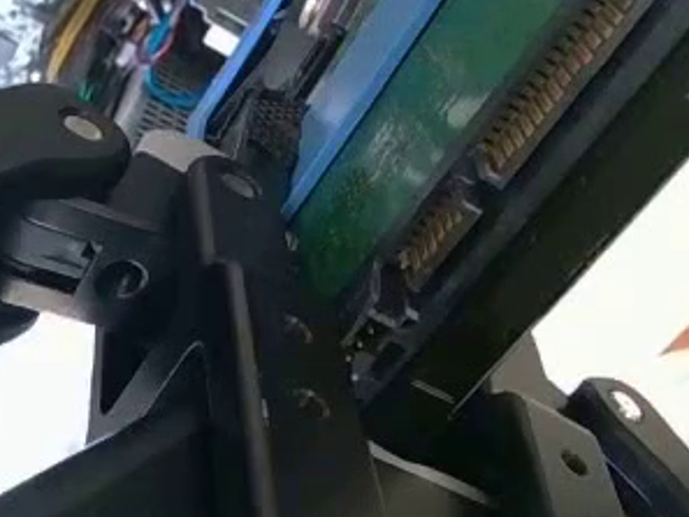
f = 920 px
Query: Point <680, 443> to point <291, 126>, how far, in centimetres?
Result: 6.9 cm
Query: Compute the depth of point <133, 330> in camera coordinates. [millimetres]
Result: 109 mm
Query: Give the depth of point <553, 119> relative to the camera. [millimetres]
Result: 93 mm
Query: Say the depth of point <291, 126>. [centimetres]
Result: 13.8 cm
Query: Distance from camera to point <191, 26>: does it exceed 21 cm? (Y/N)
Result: Y
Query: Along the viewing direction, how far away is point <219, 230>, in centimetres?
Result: 10.0 cm
